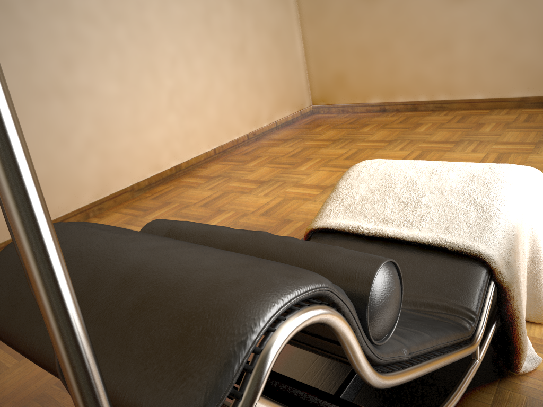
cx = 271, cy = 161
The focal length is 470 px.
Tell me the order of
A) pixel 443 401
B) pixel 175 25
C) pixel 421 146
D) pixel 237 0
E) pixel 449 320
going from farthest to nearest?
pixel 237 0 → pixel 175 25 → pixel 421 146 → pixel 449 320 → pixel 443 401

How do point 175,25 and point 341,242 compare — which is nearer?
point 341,242

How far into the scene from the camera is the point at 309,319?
1.69 feet

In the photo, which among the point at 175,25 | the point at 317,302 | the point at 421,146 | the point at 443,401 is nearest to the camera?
the point at 317,302

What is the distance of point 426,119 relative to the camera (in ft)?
14.1

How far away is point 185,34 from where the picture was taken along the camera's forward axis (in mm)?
3892

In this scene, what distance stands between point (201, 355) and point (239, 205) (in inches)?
100

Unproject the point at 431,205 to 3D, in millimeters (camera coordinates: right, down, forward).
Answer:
(488, 134, 1425)

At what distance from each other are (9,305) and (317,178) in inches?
105

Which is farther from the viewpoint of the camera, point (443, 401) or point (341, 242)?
point (341, 242)

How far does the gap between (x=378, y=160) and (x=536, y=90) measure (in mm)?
2937

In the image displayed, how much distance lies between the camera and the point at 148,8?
359cm

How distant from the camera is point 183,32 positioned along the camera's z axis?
12.7 ft

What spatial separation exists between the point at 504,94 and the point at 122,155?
3293 mm

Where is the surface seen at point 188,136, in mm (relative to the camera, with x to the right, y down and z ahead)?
(-702, -206, 3960)

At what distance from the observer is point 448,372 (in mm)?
1393

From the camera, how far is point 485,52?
4146 millimetres

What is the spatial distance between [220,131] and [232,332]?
3847mm

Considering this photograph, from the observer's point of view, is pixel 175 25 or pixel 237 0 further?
pixel 237 0

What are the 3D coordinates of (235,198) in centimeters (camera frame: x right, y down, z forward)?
(-24, 25, 315)

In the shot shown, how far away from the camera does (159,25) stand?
3675mm

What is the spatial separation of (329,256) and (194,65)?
346cm

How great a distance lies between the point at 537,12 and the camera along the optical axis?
3.82m
